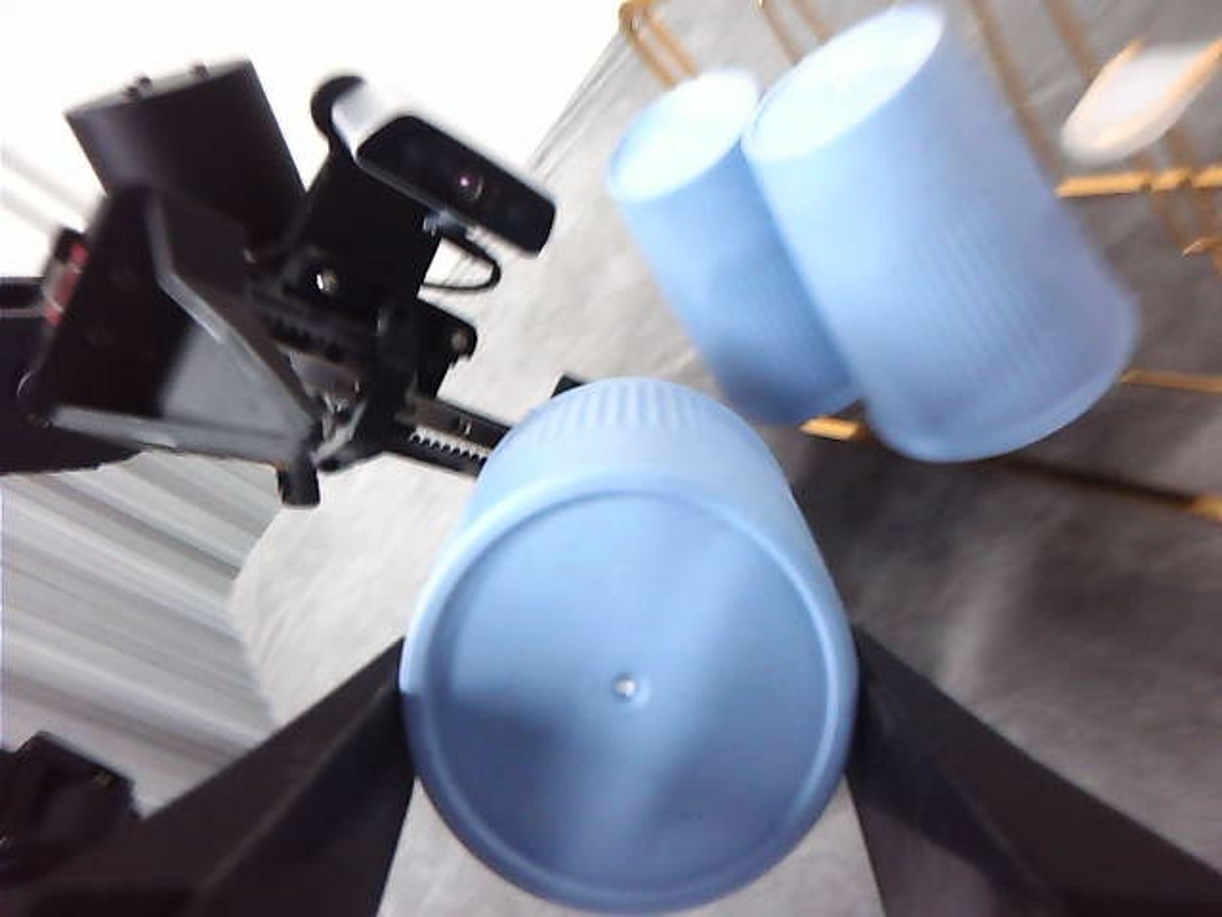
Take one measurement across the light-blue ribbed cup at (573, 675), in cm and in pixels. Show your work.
Physical size: about 5.4 cm
Opposite edges: (412, 751), (819, 561)
Apparent size = sqrt((819 - 412)^2 + (751 - 561)^2) = 449 px
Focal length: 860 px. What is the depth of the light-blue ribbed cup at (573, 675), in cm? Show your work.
Depth = focal length * physical size / apparent size = 860 * 5.4 / 449 = 10.3 cm
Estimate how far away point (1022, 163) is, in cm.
21.6
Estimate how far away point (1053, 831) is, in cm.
7.4
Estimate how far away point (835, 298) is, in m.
0.243
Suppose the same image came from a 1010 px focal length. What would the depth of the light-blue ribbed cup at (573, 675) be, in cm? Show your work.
Depth = focal length * physical size / apparent size = 1010 * 5.4 / 449 = 12.1 cm
